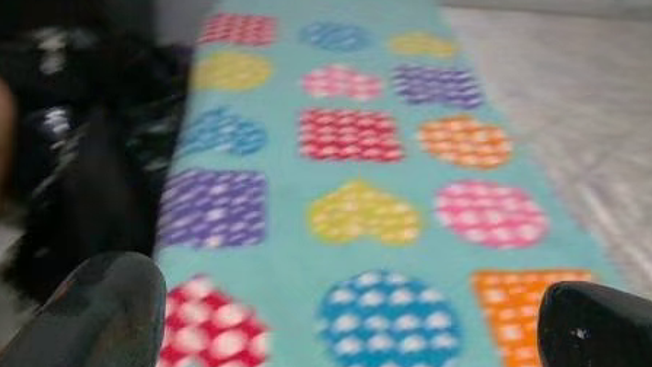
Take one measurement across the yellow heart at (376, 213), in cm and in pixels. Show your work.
True size ≈ 12.0 cm
Edge pixels: (309, 210), (417, 215)
Size in pixels = √((417 - 309)² + (215 - 210)²) = 108 px
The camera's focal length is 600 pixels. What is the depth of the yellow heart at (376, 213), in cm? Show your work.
Distance from the camera = focal length × true size / size in pixels = 600 × 12.0 / 108 = 66.7 cm
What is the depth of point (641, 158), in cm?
82.6
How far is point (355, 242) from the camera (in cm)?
61.9
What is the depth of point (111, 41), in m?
0.96
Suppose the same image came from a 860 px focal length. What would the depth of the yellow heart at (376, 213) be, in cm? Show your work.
Distance from the camera = focal length × true size / size in pixels = 860 × 12.0 / 108 = 95.6 cm
